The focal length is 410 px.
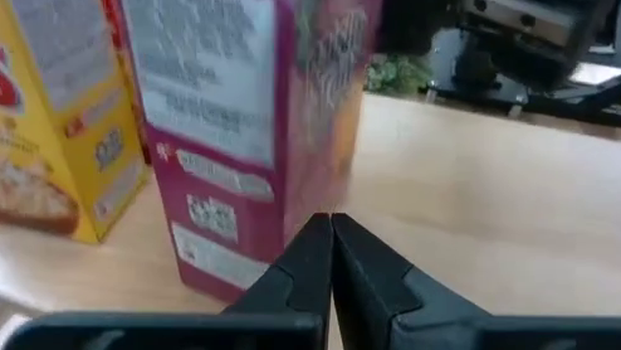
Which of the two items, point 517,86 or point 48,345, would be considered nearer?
point 48,345

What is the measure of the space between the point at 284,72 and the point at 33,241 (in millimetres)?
148

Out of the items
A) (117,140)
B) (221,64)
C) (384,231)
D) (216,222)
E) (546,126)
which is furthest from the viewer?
(546,126)

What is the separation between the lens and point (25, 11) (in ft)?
0.359

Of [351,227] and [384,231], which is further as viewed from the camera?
[384,231]

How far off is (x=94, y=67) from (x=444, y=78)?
1.641 feet

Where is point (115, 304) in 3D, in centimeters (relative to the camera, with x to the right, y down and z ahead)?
(-7.4, 4.9, 15.3)

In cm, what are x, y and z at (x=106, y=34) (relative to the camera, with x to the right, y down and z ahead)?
(-7.4, -5.0, 14.2)

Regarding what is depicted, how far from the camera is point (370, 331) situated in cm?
7.0

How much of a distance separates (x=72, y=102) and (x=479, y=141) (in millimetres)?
210

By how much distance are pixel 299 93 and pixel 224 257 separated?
0.221 feet

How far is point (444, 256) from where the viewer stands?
0.183 m

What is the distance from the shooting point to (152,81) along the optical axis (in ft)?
0.326

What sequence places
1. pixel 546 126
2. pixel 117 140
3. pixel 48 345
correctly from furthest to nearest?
pixel 546 126 → pixel 117 140 → pixel 48 345

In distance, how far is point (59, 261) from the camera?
16.4 cm

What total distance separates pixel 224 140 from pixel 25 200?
10.8 centimetres

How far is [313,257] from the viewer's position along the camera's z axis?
77mm

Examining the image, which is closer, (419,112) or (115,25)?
(115,25)

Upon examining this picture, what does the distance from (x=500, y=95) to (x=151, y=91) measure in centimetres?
52.8

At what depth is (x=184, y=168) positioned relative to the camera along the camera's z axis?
116mm

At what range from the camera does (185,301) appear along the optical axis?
156 millimetres

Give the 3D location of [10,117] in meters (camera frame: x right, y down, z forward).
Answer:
(-0.100, -0.019, 0.131)

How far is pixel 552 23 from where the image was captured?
0.476 ft
